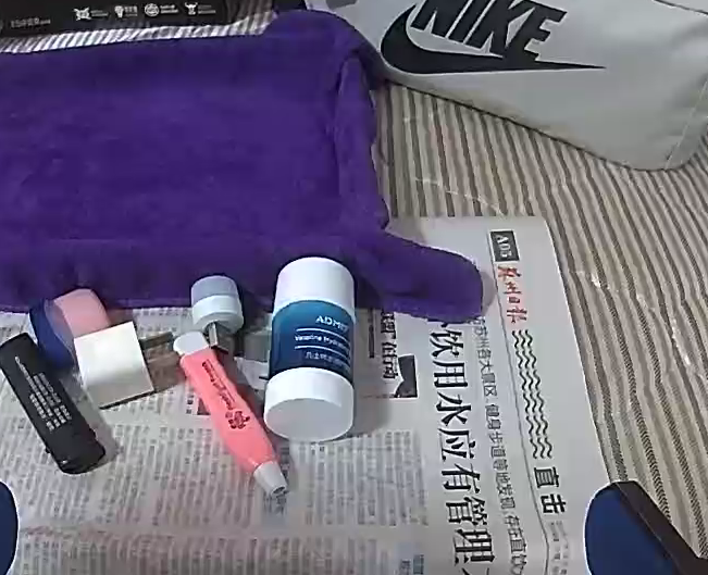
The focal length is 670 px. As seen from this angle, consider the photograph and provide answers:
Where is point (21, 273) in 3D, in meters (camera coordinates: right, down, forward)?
(-0.162, -0.007, 0.297)

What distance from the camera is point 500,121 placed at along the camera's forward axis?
438 mm

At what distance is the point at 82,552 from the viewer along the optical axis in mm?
231

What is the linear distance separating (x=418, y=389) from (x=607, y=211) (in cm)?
17.8

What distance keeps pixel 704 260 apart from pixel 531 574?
22.5 centimetres

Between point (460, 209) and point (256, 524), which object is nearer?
point (256, 524)

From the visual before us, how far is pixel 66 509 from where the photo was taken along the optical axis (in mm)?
244

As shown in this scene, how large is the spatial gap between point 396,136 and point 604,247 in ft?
0.488

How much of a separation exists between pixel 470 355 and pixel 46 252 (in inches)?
8.06

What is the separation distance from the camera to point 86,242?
0.298 meters

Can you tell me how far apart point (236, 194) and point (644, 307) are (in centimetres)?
23.2

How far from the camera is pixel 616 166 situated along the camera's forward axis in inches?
16.32

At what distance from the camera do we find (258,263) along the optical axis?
302 millimetres

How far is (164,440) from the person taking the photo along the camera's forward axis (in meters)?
0.272

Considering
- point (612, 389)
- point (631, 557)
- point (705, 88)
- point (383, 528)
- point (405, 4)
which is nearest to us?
point (631, 557)

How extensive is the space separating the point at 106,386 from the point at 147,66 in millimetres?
258

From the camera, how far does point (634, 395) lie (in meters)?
0.294

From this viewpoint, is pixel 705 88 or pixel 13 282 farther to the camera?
pixel 705 88

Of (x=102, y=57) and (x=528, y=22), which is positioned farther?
(x=102, y=57)

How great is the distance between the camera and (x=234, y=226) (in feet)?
1.157

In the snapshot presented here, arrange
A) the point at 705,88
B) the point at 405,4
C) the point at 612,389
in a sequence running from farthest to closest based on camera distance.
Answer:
the point at 405,4
the point at 705,88
the point at 612,389

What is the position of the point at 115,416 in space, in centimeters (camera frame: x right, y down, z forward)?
(-10.4, 5.7, 27.8)

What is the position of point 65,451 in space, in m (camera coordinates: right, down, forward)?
(-0.118, 0.068, 0.252)
